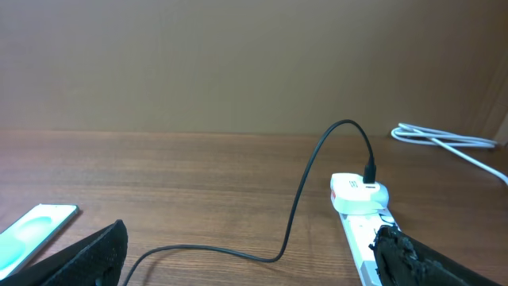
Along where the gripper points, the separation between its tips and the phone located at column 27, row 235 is 17.5 cm.
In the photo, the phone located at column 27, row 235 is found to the left of the gripper.
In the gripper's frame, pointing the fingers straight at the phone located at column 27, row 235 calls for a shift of 29.0 cm to the left and 17.4 cm down.
